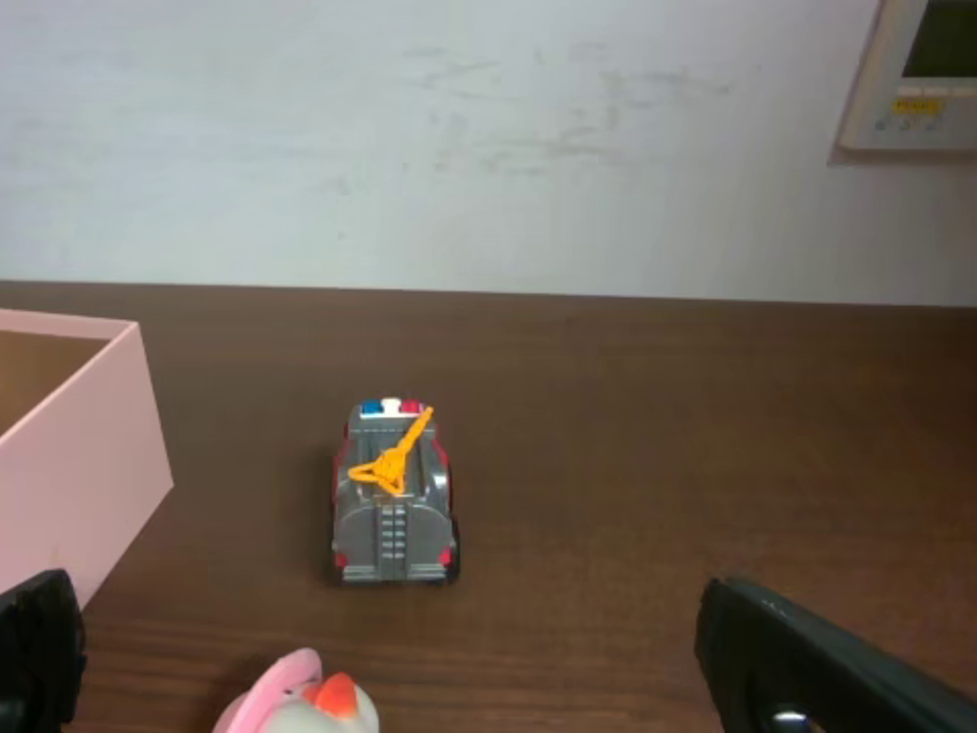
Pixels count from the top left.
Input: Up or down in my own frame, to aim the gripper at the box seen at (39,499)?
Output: down
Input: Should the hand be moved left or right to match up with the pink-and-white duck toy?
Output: left
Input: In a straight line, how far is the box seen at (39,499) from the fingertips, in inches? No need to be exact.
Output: 9 inches
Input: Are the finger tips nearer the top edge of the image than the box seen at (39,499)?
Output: no
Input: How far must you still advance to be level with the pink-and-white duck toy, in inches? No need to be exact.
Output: 3 inches
